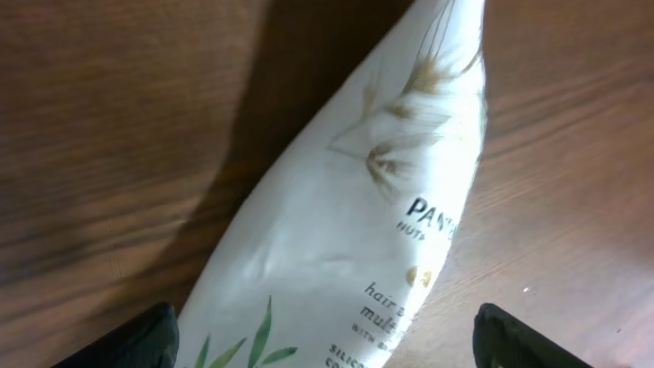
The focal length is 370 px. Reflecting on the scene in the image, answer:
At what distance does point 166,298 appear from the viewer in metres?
0.119

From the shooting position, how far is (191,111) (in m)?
0.106

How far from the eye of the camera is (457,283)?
0.626ft

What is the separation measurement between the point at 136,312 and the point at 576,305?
29.2cm

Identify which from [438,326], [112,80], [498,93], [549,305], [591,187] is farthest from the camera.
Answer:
[549,305]

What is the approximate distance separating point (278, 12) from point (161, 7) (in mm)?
32

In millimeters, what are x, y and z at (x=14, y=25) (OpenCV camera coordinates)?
(-72, -37, 83)

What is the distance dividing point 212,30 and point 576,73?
17.6 cm

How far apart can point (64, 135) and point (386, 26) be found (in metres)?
0.103

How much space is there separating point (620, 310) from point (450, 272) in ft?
0.760

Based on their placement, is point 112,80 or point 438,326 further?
point 438,326

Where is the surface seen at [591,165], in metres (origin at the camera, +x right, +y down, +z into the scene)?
(0.155, -0.011, 0.216)

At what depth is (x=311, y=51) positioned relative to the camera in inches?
4.59

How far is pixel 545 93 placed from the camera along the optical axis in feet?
0.577

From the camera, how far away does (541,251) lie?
0.220 metres

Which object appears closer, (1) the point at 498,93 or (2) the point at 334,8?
(2) the point at 334,8

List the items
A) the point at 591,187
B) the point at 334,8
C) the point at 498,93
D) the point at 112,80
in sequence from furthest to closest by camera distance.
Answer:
the point at 591,187 → the point at 498,93 → the point at 334,8 → the point at 112,80

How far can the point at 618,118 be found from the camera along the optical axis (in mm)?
213

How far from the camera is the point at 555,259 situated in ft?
0.758

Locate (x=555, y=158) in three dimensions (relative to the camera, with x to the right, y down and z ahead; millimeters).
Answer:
(122, -14, 196)

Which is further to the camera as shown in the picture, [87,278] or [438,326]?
[438,326]

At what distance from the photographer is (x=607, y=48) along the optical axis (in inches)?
7.37

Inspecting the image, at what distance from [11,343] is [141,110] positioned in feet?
0.254
